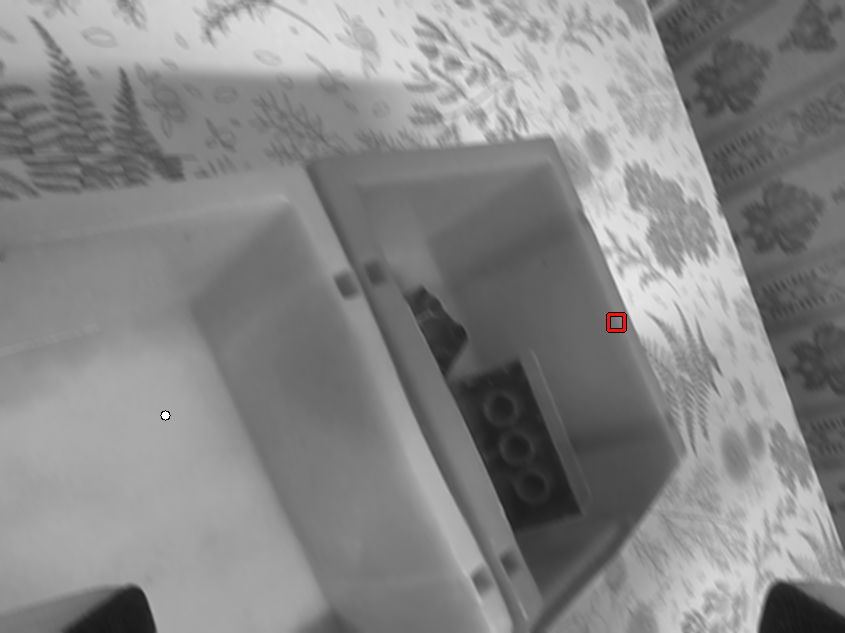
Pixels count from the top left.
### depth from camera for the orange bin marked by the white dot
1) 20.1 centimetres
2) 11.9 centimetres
1

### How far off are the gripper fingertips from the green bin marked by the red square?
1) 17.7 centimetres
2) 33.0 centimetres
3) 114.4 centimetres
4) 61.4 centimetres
1

